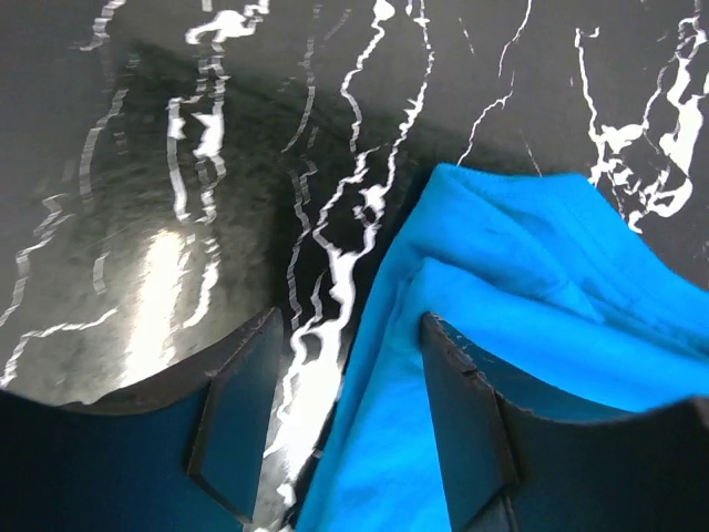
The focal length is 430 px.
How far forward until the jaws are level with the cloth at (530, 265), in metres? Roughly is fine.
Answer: Approx. 0.03 metres
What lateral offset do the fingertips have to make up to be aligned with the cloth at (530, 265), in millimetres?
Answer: Right 68 millimetres
